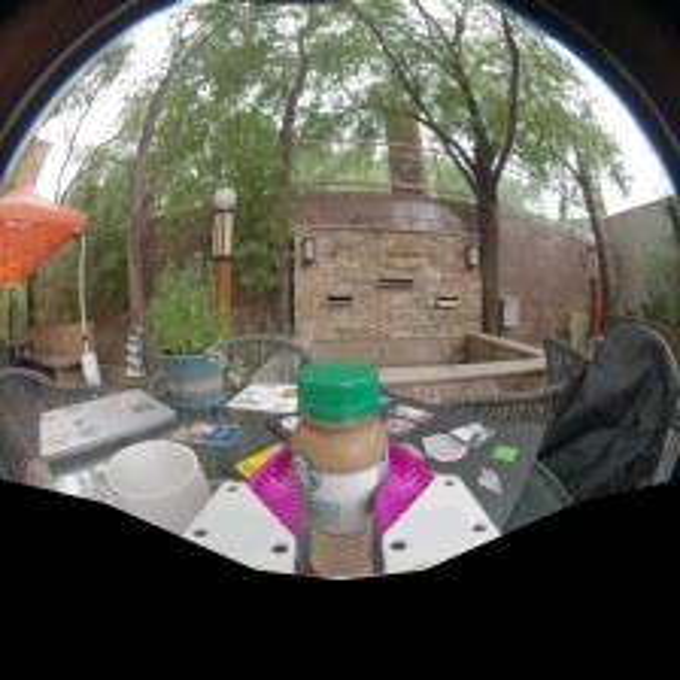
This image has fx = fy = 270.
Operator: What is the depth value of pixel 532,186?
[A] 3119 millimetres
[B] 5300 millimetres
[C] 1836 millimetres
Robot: [A] 3119 millimetres
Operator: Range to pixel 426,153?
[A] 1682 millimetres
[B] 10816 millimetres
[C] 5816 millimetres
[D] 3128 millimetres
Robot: [D] 3128 millimetres
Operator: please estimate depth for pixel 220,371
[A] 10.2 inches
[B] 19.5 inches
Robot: [B] 19.5 inches
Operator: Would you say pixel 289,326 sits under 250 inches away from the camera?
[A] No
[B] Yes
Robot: [B] Yes
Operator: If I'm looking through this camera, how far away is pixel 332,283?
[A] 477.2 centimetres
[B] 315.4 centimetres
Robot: [B] 315.4 centimetres
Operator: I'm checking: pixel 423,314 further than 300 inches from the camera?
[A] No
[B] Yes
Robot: [A] No
